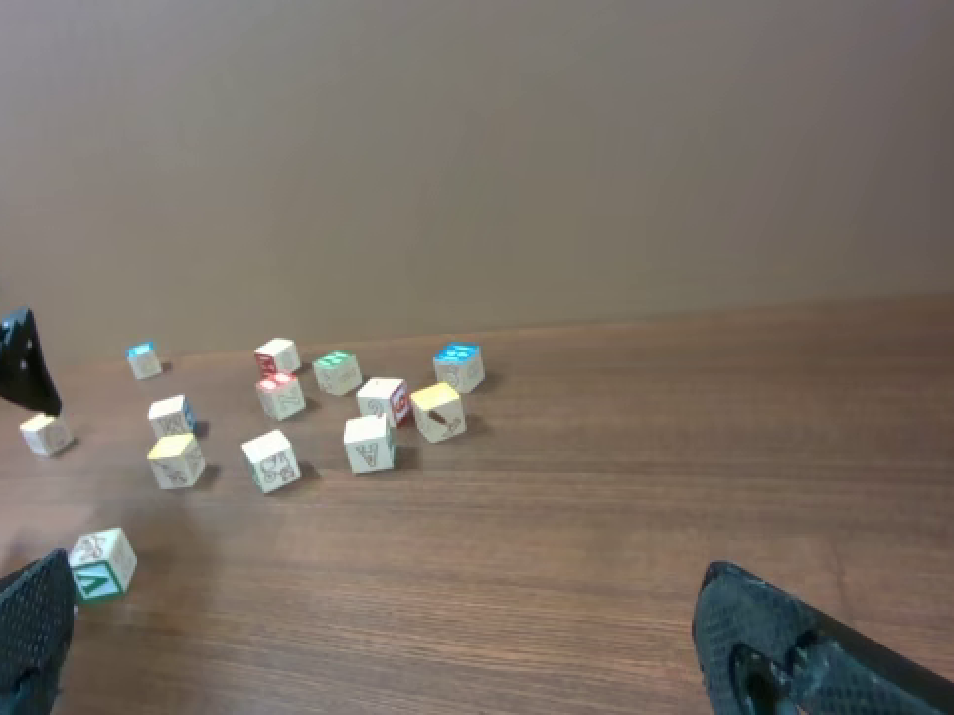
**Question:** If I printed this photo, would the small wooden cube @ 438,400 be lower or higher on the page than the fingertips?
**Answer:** The small wooden cube @ 438,400 is higher in the photo.

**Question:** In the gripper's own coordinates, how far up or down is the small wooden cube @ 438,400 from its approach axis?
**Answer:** Move 6.1 inches down.

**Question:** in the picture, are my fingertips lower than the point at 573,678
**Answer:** No.

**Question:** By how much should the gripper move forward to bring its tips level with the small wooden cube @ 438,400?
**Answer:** Estimated 13.5 inches.

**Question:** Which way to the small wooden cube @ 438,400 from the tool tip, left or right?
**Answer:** Right, as far as I can tell.

